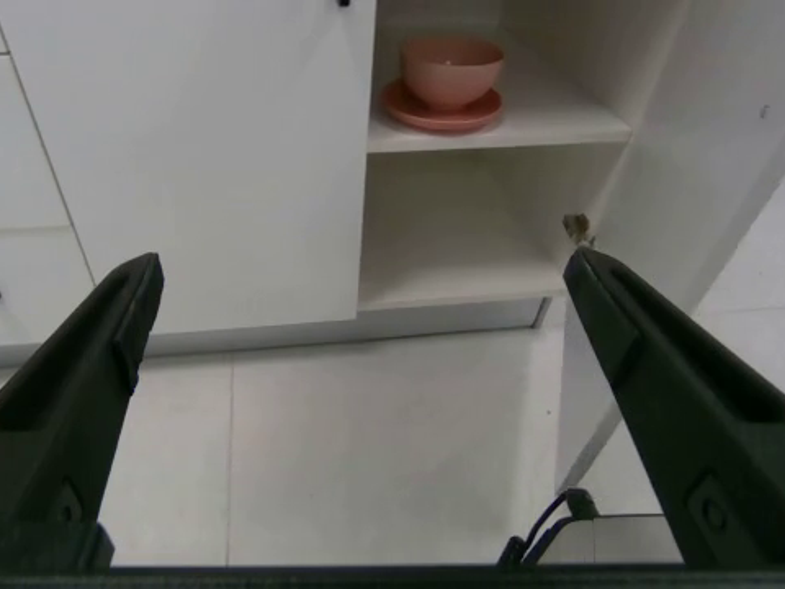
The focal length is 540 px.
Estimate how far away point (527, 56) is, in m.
0.919
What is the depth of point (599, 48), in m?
0.776
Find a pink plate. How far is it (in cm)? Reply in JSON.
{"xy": [457, 121], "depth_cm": 70.5}
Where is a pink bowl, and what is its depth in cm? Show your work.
Location: (442, 79)
Endpoints: (403, 73), (497, 73)
Size in the image = 497 - 403 = 94 px
Real size ~ 12.4 cm
Depth = focal length * real size / size in the image = 540 * 12.4 / 94 = 71.2 cm
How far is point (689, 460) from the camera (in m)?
0.087
